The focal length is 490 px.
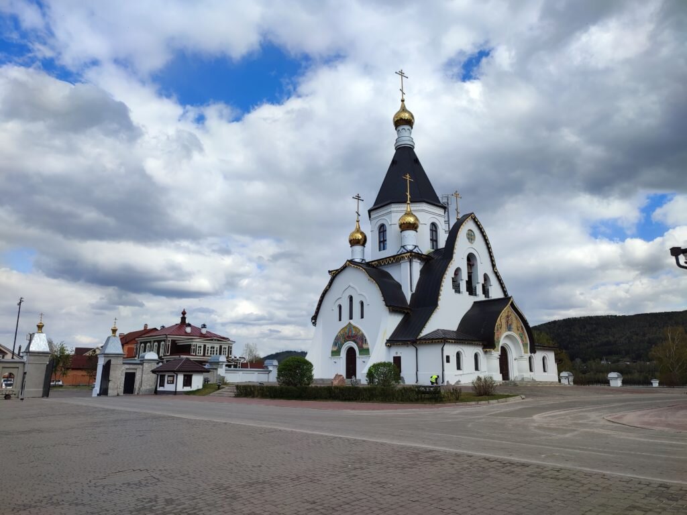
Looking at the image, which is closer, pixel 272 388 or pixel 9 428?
pixel 9 428

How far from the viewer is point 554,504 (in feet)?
15.9

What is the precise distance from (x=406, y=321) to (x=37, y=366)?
909 inches

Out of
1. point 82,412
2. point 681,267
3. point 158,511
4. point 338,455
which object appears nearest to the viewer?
point 158,511

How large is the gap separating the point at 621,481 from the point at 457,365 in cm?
2243

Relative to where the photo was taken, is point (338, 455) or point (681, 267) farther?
point (681, 267)

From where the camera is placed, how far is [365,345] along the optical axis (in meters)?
30.6

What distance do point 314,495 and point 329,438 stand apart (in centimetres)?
419

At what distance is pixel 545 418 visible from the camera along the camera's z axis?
1294 centimetres

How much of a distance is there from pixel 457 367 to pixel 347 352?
7.83 meters

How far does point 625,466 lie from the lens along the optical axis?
6.52 m

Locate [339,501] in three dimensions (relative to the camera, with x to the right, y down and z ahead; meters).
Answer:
(-0.04, 2.57, 5.11)

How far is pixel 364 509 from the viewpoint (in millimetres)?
4859

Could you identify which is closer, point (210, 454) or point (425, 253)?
point (210, 454)

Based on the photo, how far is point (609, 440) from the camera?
897 centimetres

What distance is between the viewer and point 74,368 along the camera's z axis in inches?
2384

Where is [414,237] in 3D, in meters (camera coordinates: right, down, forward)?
(4.77, -1.33, 32.81)

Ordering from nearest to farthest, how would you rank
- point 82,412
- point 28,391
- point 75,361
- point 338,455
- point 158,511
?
point 158,511
point 338,455
point 82,412
point 28,391
point 75,361

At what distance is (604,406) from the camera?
16719mm

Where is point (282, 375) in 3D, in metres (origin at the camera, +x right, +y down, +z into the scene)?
(-3.13, 6.00, 24.81)

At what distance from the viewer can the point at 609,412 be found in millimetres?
14516

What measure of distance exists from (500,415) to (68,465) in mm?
11086

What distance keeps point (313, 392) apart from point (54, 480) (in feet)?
54.2
